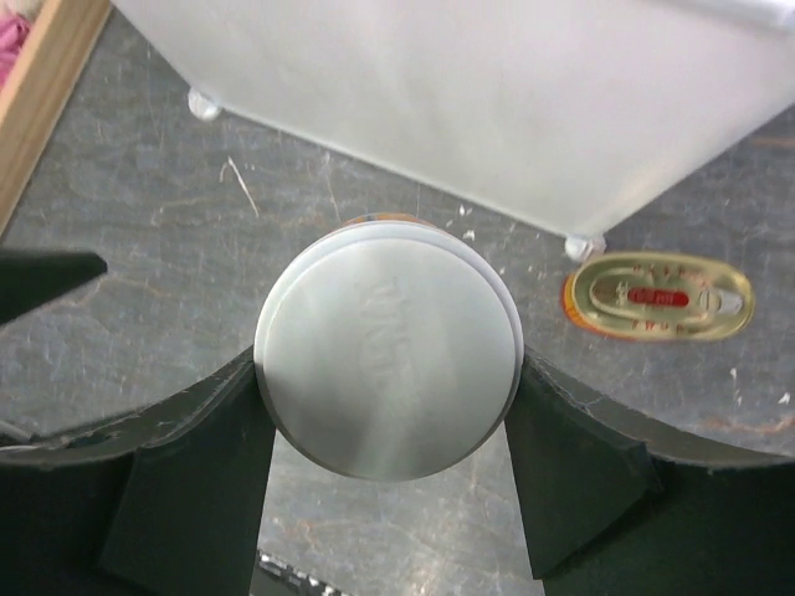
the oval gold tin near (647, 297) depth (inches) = 16.0
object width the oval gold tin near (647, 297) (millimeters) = 73
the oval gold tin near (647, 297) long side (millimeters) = 152
